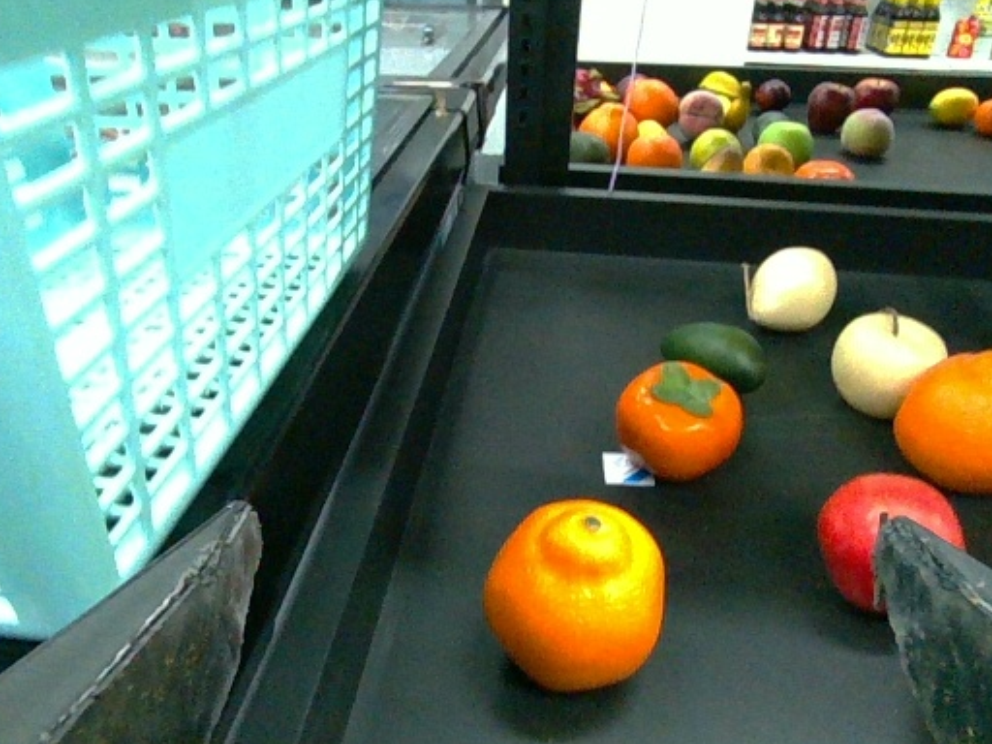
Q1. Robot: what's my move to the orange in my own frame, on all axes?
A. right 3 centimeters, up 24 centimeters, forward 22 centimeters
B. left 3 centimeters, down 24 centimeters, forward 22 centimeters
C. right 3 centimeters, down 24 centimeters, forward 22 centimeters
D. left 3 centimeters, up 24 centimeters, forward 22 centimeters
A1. C

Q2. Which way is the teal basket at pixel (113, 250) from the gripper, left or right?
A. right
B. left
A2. B

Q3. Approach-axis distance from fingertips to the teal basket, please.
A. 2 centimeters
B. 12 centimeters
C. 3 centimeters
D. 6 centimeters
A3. B

